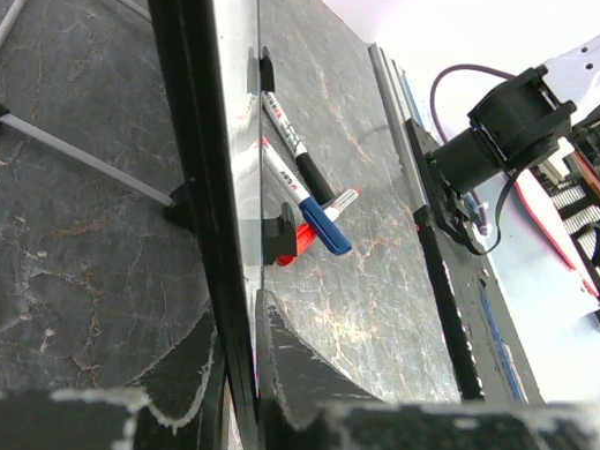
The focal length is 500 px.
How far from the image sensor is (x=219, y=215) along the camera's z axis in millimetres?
68

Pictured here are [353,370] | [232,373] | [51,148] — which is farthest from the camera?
[353,370]

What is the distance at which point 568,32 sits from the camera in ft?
2.762

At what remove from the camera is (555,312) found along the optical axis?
0.705 metres

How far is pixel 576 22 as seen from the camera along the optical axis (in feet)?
2.719

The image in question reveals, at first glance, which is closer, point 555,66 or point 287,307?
point 287,307

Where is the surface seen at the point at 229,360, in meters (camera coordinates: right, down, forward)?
(-0.013, 0.025, 0.089)

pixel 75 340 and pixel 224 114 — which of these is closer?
pixel 224 114

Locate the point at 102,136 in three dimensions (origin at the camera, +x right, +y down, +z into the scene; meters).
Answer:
(-0.097, -0.043, 0.236)

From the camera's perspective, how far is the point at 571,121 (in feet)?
1.725

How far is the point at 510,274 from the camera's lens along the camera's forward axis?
2.095 feet

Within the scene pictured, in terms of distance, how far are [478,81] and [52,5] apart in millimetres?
770

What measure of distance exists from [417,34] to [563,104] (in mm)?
360

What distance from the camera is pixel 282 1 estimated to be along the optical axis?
22.67 inches

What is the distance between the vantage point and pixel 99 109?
0.246 m

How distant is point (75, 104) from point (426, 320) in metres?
0.291

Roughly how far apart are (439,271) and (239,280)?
16.57 inches

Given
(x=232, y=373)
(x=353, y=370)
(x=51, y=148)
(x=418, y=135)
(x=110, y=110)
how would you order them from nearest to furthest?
(x=232, y=373) → (x=51, y=148) → (x=110, y=110) → (x=353, y=370) → (x=418, y=135)

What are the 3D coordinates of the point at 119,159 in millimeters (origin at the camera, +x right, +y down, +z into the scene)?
(-88, -32, 237)

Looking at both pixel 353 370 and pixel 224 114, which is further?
pixel 353 370

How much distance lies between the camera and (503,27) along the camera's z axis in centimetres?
82.6

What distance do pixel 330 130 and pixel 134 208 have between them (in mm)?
268

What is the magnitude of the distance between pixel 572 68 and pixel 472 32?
34.2cm
